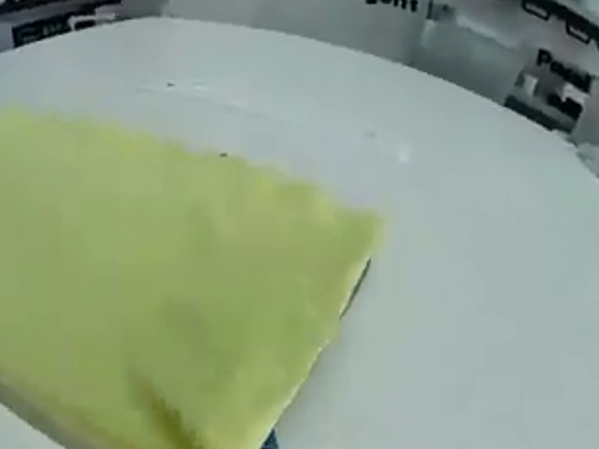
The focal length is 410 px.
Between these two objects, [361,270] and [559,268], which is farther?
[559,268]

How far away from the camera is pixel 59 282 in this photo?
166 mm

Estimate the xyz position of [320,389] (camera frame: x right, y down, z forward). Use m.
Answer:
(0.011, 0.067, 0.160)

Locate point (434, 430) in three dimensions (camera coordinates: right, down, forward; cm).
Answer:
(6.2, 8.3, 15.4)

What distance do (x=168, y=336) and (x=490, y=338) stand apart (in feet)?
0.565

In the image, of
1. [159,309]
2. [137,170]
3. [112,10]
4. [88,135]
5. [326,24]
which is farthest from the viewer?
[326,24]

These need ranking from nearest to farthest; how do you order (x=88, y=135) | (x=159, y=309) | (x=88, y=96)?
(x=159, y=309), (x=88, y=135), (x=88, y=96)

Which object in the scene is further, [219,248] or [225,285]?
[219,248]

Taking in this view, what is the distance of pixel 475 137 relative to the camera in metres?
0.528

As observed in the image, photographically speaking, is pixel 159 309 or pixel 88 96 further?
pixel 88 96

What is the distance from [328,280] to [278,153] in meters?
0.160

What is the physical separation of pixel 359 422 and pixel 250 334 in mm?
57

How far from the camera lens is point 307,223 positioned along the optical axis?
238mm

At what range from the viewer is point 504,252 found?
0.290 m

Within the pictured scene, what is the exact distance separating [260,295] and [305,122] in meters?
0.267

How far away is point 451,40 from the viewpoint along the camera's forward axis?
165.0 cm

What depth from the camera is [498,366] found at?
0.635 ft

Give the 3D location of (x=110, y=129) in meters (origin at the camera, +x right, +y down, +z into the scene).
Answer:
(-0.153, -0.085, 0.315)

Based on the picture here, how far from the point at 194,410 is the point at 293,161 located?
232 mm

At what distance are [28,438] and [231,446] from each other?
0.249 feet

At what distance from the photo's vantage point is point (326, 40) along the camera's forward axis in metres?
2.464

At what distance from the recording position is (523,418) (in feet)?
0.554

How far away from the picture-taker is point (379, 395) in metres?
0.163
